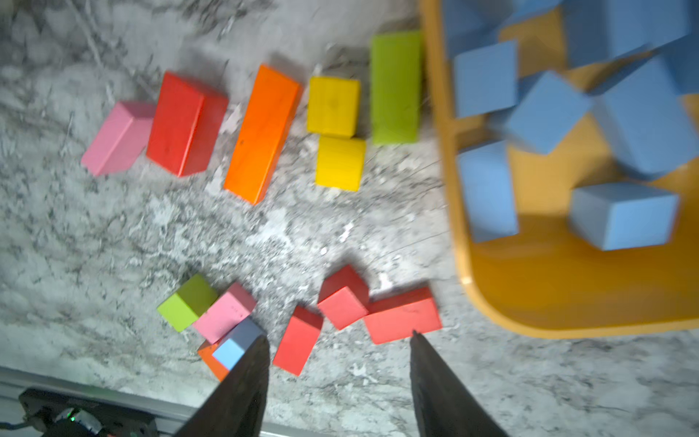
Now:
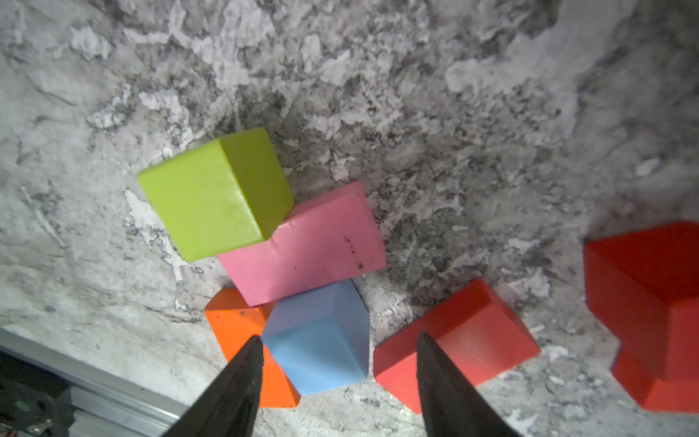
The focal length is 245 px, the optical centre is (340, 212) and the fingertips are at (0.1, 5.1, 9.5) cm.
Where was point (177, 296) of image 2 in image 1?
[189, 349]
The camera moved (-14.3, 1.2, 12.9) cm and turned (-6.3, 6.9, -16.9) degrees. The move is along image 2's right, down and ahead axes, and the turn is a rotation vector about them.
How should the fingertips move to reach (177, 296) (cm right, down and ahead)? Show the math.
Match in image 1: (189, 349)
Lens distortion: small
Corrected for the turn = (189, 349) rotated by (6.3, -6.9, 16.9) degrees = (121, 272)
Disparity in x = 121 - 177 = -56 px
Pixels from centre = 121 - 340 = -219 px
Depth = (focal length * move right - pixels from centre * move ahead) / disparity = (245 * (-14.3) - (-219) * 12.9) / (-56) = (-3503.5 - (-2825.1)) / (-56) = -678.4 / (-56) = 12.1 cm
Right of the camera ~ -8.1 cm
Down from the camera ~ 3.9 cm
Offset = (right, down, depth) - fingertips = (-8.1, 3.9, 12.1) - (0.1, 5.1, 9.5) = (-8.2, -1.2, 2.6) cm
If I closed now, would that point be between the fingertips? no
